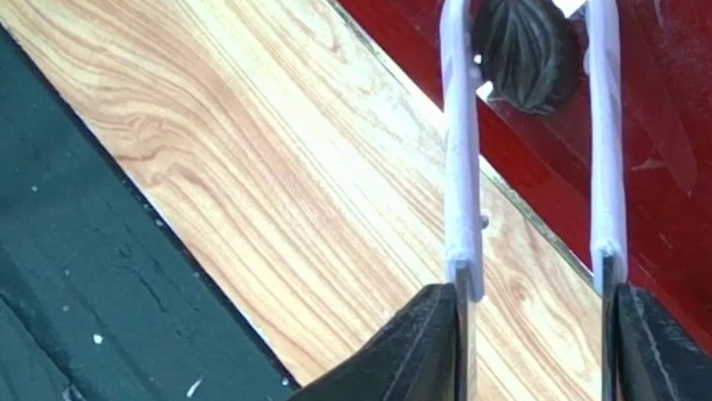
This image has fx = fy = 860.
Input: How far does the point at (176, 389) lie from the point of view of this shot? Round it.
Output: 29 centimetres
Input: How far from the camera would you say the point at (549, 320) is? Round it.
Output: 23 centimetres
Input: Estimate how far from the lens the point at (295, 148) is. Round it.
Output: 26 centimetres
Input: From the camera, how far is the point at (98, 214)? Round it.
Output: 30 centimetres
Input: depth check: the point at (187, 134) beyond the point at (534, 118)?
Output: Yes
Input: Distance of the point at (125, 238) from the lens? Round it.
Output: 29 centimetres
